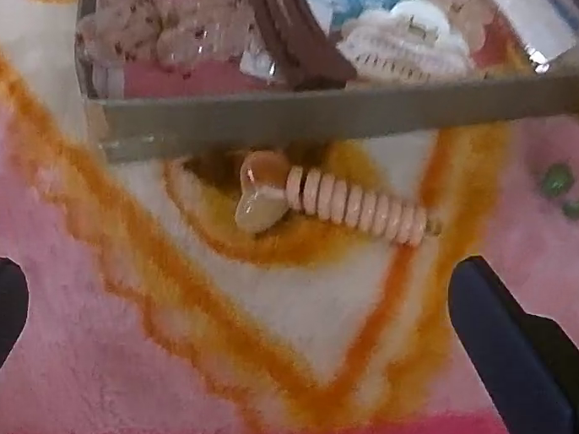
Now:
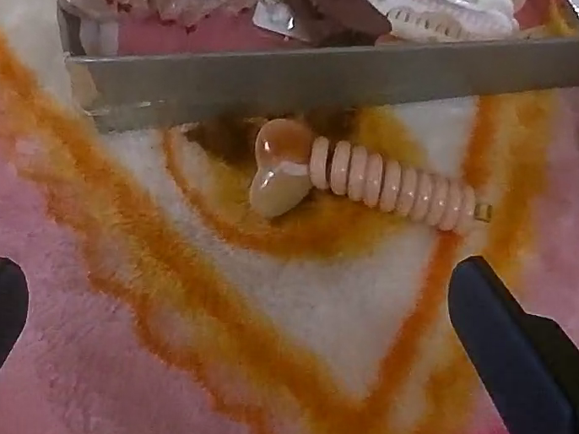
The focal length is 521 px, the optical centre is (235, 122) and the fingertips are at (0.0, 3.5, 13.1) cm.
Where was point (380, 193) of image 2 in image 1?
[345, 212]
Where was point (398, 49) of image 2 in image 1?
[366, 91]
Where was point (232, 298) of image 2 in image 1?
[222, 300]
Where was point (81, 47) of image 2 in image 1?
[94, 90]
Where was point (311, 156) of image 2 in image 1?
[288, 182]
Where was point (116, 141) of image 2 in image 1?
[123, 170]
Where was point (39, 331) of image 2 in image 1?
[60, 327]
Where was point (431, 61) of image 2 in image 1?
[396, 100]
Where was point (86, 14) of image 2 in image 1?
[98, 62]
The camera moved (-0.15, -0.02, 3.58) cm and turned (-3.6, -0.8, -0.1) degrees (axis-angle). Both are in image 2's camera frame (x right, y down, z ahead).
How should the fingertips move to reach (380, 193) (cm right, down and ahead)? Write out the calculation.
Same point in image 1: (345, 212)
Lens distortion: small
With the camera's turn undone = (345, 212) rotated by (3.6, 0.8, 0.1) degrees = (351, 179)
Disparity in x = 351 − 380 = -29 px
Pixels from centre = 351 − 235 = 116 px
Depth = (focal length × move right − pixels from centre × move ahead) ÷ disparity = (521 × (-0.15) − 116 × 3.58) ÷ (-29) = (-78.15 − 415.28) ÷ (-29) = -493.43 ÷ (-29) = 17.0 cm
Right of the camera ≈ 4.9 cm
Down from the camera ≈ 2.4 cm
Offset = (right, down, depth) − fingertips = (4.9, 2.4, 17.0) − (0.0, 3.5, 13.1) = (4.9, -1.1, 3.9) cm
Between the fingers? no
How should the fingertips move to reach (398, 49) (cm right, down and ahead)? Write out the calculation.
Same point in image 1: (366, 91)
Lens distortion: too large to triangulate
Depth by eye ≈ 17.4 cm
Right of the camera ≈ 5.7 cm
Down from the camera ≈ -2.6 cm
Offset = (right, down, depth) − fingertips = (5.7, -2.6, 17.4) − (0.0, 3.5, 13.1) = (5.7, -6.1, 4.3) cm
Between the fingers? no
